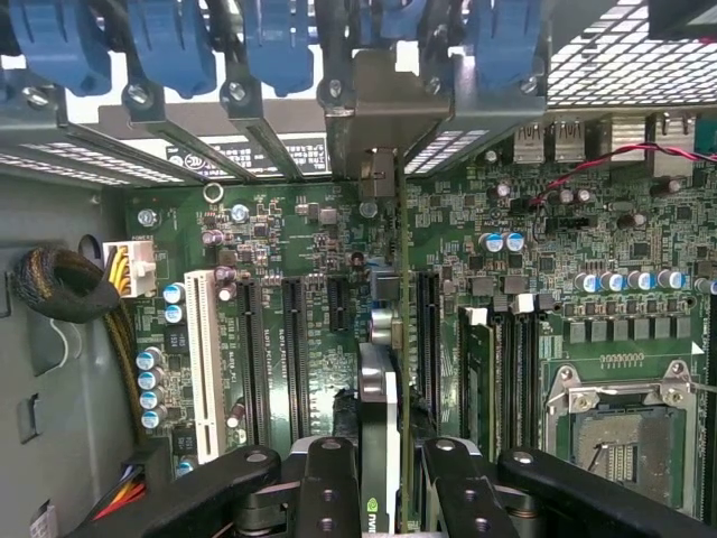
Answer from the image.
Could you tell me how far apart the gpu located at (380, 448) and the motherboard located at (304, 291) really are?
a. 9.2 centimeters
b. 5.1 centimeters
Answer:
a
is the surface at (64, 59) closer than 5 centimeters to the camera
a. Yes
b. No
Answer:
b
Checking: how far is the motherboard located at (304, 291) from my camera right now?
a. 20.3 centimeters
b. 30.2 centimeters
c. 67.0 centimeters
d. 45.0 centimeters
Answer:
a
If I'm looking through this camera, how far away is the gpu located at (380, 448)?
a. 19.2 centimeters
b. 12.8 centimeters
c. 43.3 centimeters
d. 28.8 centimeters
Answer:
b
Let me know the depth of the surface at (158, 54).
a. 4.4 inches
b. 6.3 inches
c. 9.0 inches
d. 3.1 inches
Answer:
d
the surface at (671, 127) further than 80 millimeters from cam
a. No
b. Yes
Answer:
b
